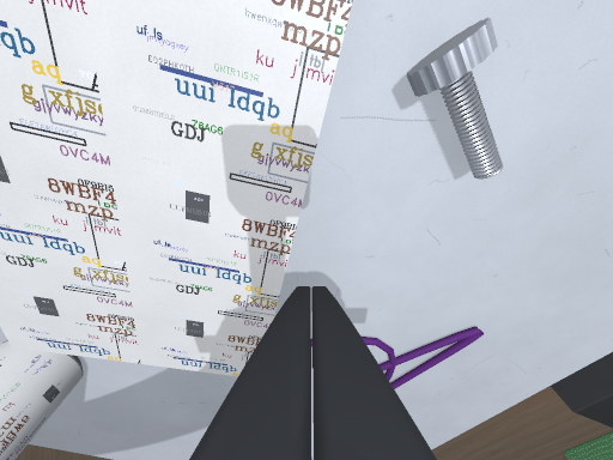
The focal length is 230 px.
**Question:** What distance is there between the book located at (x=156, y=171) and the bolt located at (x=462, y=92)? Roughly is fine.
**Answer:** About 11 cm

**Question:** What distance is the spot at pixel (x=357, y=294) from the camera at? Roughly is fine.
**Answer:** About 14 cm

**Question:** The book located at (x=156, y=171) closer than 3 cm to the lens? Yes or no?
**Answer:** No

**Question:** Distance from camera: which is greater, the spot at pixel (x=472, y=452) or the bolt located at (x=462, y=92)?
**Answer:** The spot at pixel (x=472, y=452)

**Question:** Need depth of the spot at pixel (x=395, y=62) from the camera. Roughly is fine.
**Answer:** About 9 cm

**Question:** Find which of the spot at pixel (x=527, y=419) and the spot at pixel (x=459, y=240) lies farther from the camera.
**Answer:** The spot at pixel (x=527, y=419)

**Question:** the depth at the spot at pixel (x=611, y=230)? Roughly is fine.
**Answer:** About 12 cm

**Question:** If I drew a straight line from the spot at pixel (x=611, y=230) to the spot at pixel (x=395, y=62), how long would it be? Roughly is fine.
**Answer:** About 14 cm

